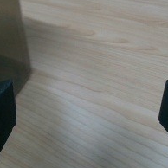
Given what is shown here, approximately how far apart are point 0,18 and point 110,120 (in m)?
0.137

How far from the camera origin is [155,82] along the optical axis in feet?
0.714

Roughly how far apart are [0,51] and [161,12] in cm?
25.6

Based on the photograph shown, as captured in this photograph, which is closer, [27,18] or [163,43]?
[163,43]

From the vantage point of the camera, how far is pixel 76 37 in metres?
0.270

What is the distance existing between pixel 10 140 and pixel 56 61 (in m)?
0.111

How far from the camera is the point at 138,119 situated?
0.623ft

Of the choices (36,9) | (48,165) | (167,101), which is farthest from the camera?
(36,9)

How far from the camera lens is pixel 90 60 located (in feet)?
0.793

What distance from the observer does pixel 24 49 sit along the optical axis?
7.76 inches

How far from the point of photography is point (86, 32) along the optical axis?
0.909 feet

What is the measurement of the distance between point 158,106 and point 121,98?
38 mm

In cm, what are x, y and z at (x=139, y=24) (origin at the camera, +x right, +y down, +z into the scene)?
(8.2, -8.8, 28.6)

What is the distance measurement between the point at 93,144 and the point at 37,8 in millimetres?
256

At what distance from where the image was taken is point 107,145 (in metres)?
0.174

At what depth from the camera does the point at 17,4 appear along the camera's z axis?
165 millimetres

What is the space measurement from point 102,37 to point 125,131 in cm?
14.1

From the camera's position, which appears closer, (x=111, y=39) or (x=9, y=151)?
(x=9, y=151)

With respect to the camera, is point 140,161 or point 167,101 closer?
point 167,101

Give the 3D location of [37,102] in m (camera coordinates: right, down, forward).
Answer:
(-0.051, 0.020, 0.202)

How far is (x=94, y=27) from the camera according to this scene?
11.21 inches

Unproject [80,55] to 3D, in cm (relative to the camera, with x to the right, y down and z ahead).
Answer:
(-0.4, -3.8, 24.7)

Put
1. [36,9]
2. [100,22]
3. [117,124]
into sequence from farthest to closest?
[36,9] → [100,22] → [117,124]
